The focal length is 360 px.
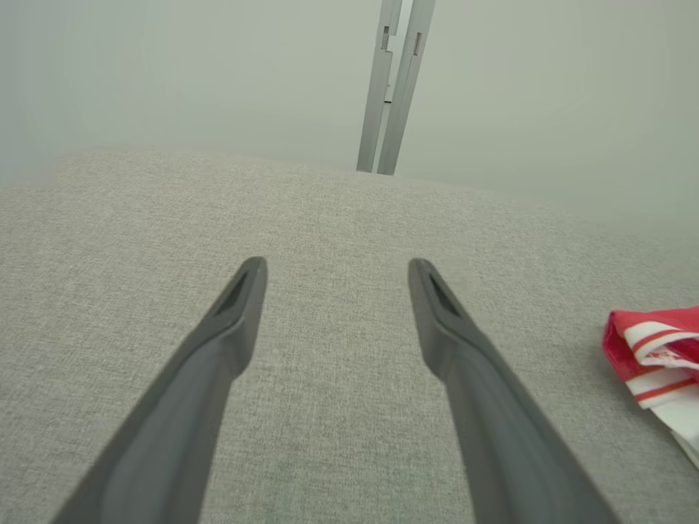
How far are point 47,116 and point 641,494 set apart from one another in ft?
3.172

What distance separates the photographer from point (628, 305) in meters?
0.281

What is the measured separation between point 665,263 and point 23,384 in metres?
0.502

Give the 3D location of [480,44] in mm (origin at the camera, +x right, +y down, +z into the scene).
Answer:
(223, -370, 595)

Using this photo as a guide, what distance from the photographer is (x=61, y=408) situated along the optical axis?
0.165 m

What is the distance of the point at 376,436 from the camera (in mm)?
180

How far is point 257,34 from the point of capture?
0.576 metres

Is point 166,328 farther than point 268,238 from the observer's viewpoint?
No

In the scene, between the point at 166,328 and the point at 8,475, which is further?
the point at 166,328

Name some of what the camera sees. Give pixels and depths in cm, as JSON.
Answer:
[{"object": "jersey", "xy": [698, 341], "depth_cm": 19.6}]

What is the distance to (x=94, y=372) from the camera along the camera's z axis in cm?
18.0

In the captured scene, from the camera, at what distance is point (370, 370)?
0.207m

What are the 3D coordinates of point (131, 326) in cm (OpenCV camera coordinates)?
(-13.1, 3.9, 20.5)

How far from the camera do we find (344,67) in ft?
2.008

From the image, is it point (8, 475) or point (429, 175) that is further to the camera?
point (429, 175)

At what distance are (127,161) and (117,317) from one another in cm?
25.5

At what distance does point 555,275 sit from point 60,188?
0.458 m

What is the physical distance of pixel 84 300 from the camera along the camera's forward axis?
215mm
